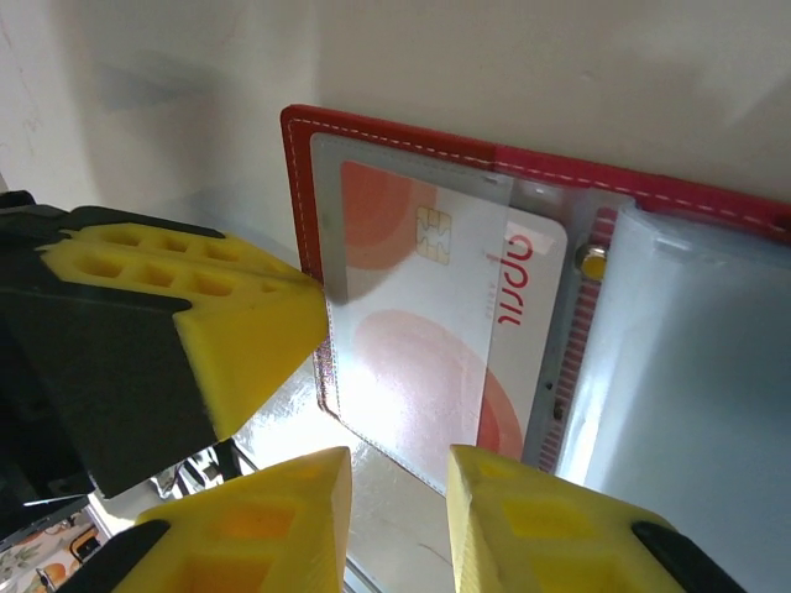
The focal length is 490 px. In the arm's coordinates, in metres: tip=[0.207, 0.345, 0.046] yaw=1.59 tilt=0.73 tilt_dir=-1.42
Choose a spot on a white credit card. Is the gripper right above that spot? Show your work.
White credit card: at (433, 321)
Going straight down, the gripper lands at: (475, 400)
Error right in the picture ≈ -0.013 m
Error up in the picture ≈ 0.015 m
Picture right, in the arm's axes = (cos(yaw), sin(yaw)) = (cos(1.59), sin(1.59)) = (-0.019, 1.000)
Picture up, in the arm's axes = (-sin(yaw), cos(yaw)) = (-1.000, -0.019)
Move = error right × picture right + error up × picture up = -0.013 × (-0.019, 1.000) + 0.015 × (-1.000, -0.019) = (-0.015, -0.013) m
New position = tip + move = (0.207, 0.345) + (-0.015, -0.013) = (0.192, 0.332) m
Length of the move = √((-0.015)² + (-0.013)²) = 0.01985 m
Lined up (within 0.02 m)? 0.01985 < 0.02, so yes
